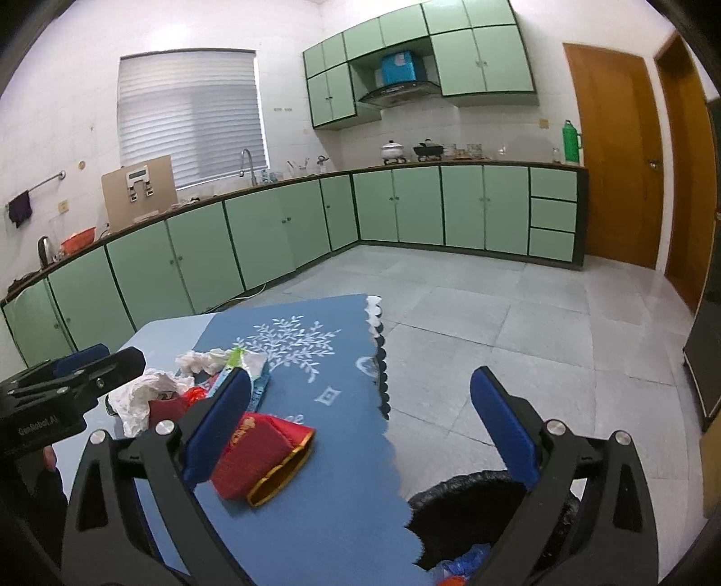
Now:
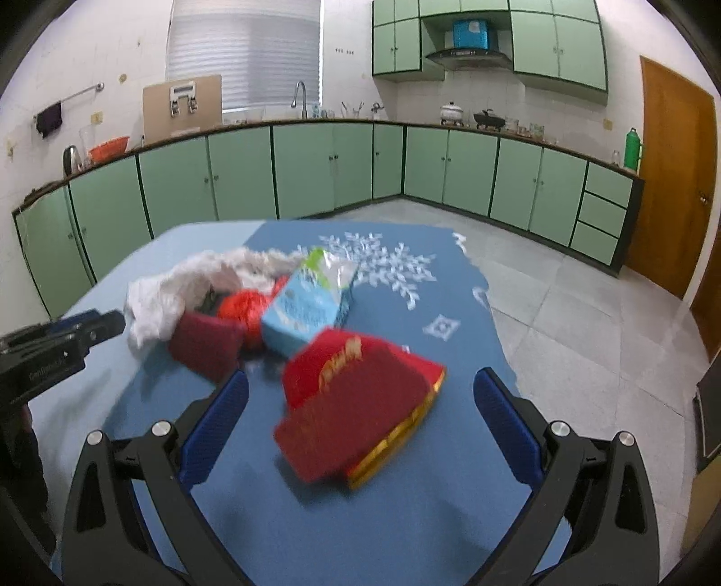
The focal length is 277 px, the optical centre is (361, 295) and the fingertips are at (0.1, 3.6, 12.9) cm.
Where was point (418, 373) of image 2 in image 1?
[285, 437]
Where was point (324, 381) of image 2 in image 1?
[233, 443]
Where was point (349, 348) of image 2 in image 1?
[246, 424]
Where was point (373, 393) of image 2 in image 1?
[256, 449]
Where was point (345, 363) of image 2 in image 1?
[245, 432]
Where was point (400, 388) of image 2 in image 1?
[270, 446]
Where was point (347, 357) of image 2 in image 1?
[246, 428]
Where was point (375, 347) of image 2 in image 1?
[260, 422]
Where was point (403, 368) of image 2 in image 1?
[275, 434]
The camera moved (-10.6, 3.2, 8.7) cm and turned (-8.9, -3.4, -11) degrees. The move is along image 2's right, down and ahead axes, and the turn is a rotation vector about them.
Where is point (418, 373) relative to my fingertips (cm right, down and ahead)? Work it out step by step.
Match in image 1: (285, 437)
Lens distortion: too large to triangulate
Depth ≈ 14.0 cm
Right of the camera ≈ 3.0 cm
Down from the camera ≈ 4.2 cm
Offset = (right, down, depth) − fingertips = (3.0, 4.2, 14.0) − (0.1, 3.6, 12.9) = (2.9, 0.6, 1.1) cm
Between the fingers? maybe
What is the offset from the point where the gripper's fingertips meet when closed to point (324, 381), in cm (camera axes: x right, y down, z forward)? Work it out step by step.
Match in image 1: (233, 443)
Lens distortion: too large to triangulate
Depth ≈ 14.8 cm
Right of the camera ≈ -2.1 cm
Down from the camera ≈ 4.8 cm
Offset = (right, down, depth) − fingertips = (-2.1, 4.8, 14.8) − (0.1, 3.6, 12.9) = (-2.2, 1.2, 1.9) cm
Between the fingers? no
